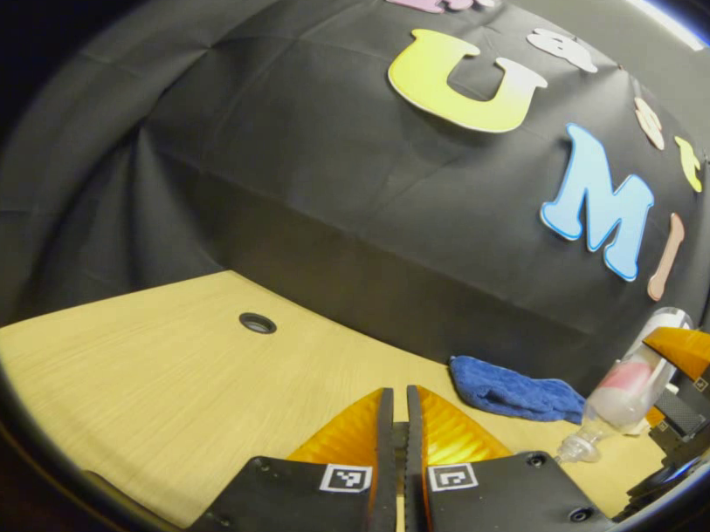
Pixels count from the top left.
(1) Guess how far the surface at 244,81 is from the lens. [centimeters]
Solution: 46.0
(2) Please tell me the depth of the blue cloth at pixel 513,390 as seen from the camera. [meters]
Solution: 0.403
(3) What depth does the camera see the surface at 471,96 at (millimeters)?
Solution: 454
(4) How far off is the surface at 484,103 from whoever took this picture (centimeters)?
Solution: 44.7
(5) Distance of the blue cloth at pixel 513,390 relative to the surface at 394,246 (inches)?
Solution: 15.0
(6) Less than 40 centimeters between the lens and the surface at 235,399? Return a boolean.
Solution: true
